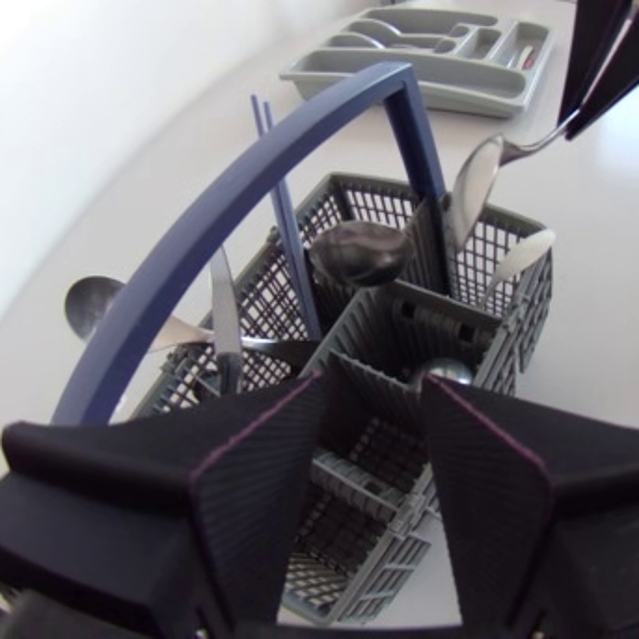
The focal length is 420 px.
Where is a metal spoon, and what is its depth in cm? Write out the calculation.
Pixel: (360, 254)
Edges: (355, 283), (368, 221)
Size in the image = sqrt((368 - 355)**2 + (283 - 221)**2) = 63 px
Physical size ~ 2.6 cm
Depth = focal length * physical size / size in the image = 420 * 2.6 / 63 = 17.3 cm
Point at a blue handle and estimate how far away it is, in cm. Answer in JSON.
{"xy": [380, 82], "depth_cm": 16.1}
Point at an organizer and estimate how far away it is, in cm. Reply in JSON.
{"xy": [451, 34], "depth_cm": 59.2}
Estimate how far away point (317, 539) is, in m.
0.23
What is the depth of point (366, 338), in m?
0.24
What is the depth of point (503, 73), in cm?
48.3
